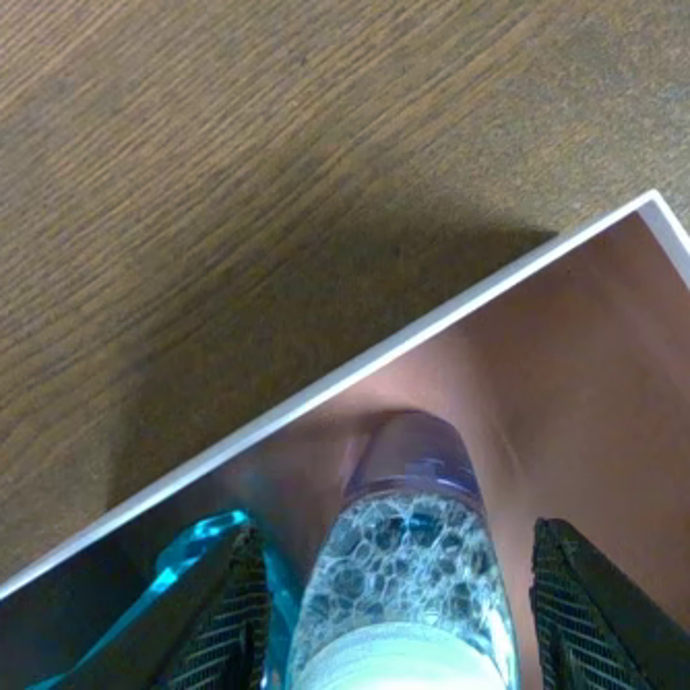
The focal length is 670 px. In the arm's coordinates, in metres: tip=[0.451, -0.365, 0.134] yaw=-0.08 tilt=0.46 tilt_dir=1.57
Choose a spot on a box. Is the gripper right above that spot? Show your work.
Box: pixel (591, 366)
Spot straight below the gripper: (417, 437)
Offset right in the image ~ 0.059 m
Offset up in the image ~ 0.019 m
Image right, in the arm's axes = (cos(yaw), sin(yaw)) = (cos(-0.08), sin(-0.08)) = (0.997, -0.080)
Image up, in the arm's axes = (-sin(yaw), cos(yaw)) = (0.080, 0.997)
Move = offset right * image right + offset up * image up = 0.059 * (0.997, -0.080) + 0.019 * (0.080, 0.997) = (0.060, 0.014) m
Goal = tip + move = (0.451, -0.365) + (0.060, 0.014) = (0.511, -0.351) m
Length of the move = sqrt(0.060**2 + 0.014**2) = 0.062 m
Lined up (within 0.02 m)? 0.062 >= 0.02, so no
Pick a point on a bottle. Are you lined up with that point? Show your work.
Bottle: pixel (401, 624)
Spot straight below the gripper: (417, 437)
Offset right in the image ~ -0.001 m
Offset up in the image ~ -0.017 m
Image right, in the arm's axes = (cos(yaw), sin(yaw)) = (cos(-0.08), sin(-0.08)) = (0.997, -0.080)
Image up, in the arm's axes = (-sin(yaw), cos(yaw)) = (0.080, 0.997)
Move = offset right * image right + offset up * image up = -0.001 * (0.997, -0.080) + (-0.017) * (0.080, 0.997) = (-0.002, -0.017) m
Goal = tip + move = (0.451, -0.365) + (-0.002, -0.017) = (0.449, -0.382) m
Length of the move = sqrt((-0.002)**2 + (-0.017)**2) = 0.017 m
Lined up (within 0.02 m)? 0.017 < 0.02, so yes
